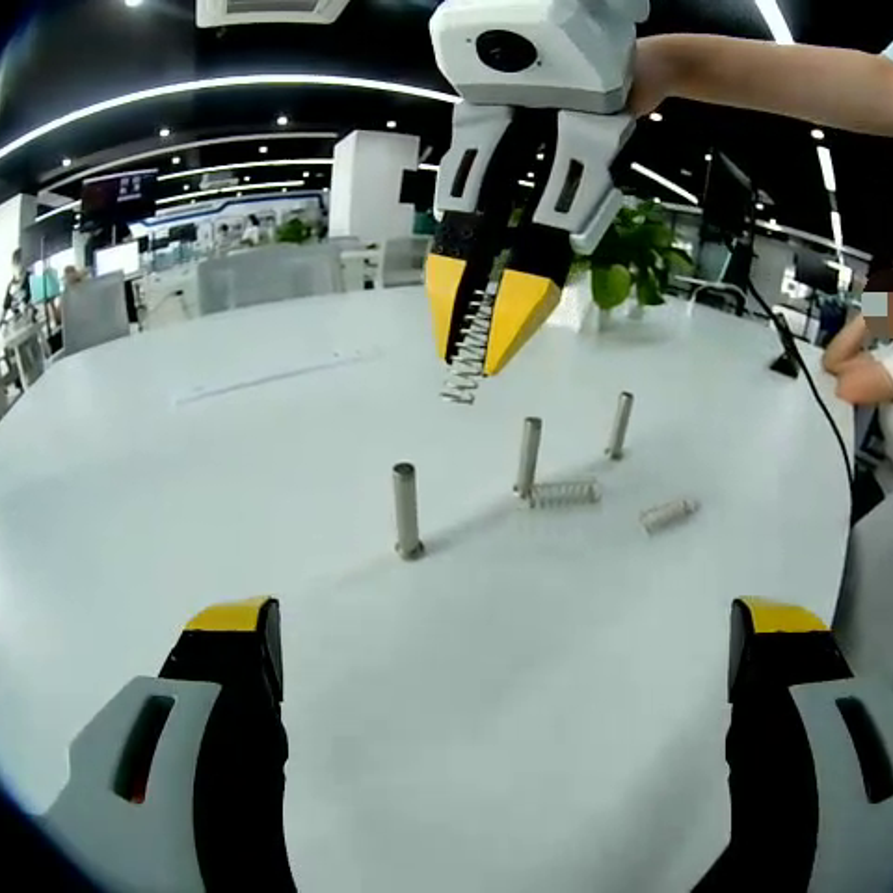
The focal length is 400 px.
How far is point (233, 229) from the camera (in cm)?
407.7
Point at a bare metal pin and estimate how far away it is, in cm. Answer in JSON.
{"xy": [412, 547], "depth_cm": 20.8}
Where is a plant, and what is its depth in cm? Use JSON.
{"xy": [635, 255], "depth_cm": 63.1}
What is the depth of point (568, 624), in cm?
18.0
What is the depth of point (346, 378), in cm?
44.1
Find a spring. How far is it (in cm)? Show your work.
Location: (564, 493)
Endpoints: (528, 497), (599, 491)
Size in the image = sqrt((599 - 528)^2 + (497 - 491)^2) = 71 px
Actual size: about 5.1 cm
Depth = focal length * actual size / size in the image = 400 * 5.1 / 71 = 28.7 cm
